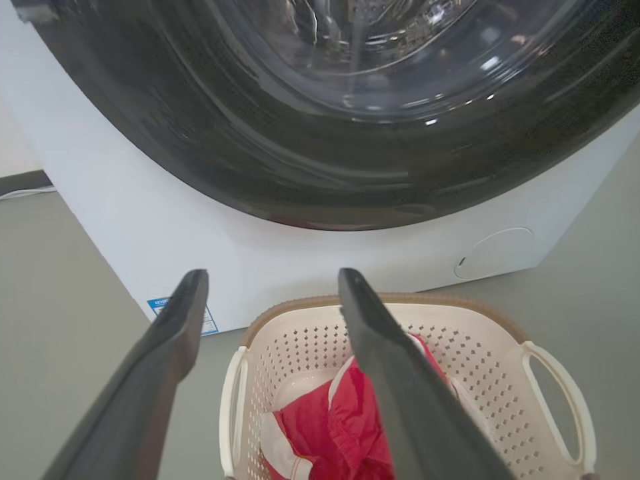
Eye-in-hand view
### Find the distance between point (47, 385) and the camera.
It's roughly 0.453m from the lens.

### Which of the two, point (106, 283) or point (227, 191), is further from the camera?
Point (106, 283) is farther.

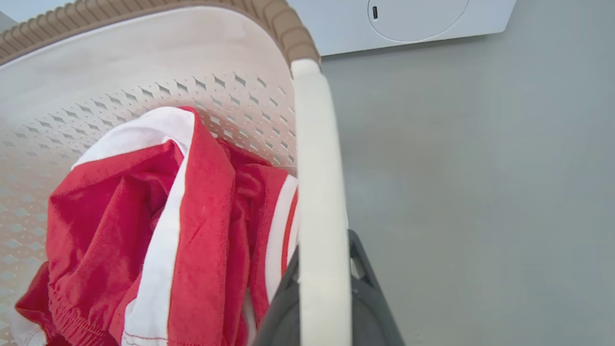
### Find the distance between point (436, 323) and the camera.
It's roughly 0.235m from the lens.

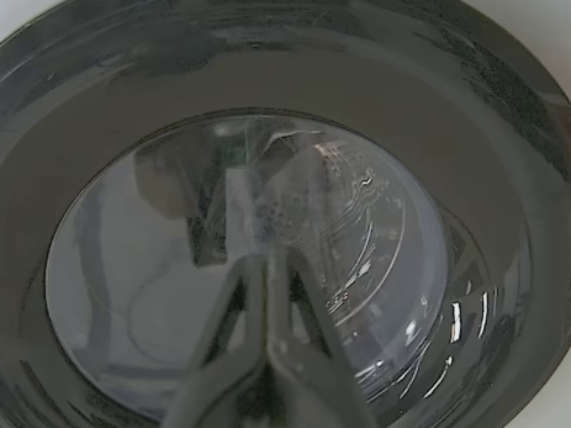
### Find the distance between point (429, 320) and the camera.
It's roughly 0.487m from the lens.

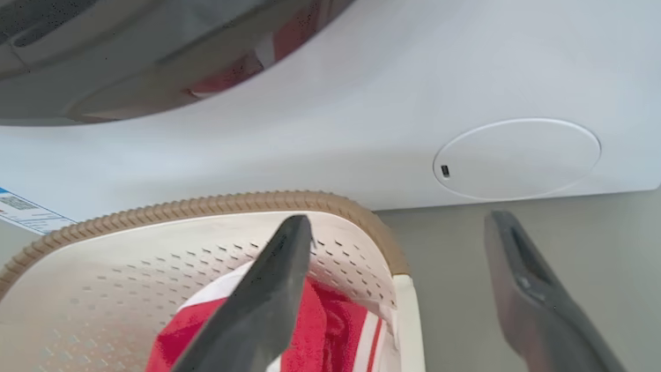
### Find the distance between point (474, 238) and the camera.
It's roughly 0.355m from the lens.

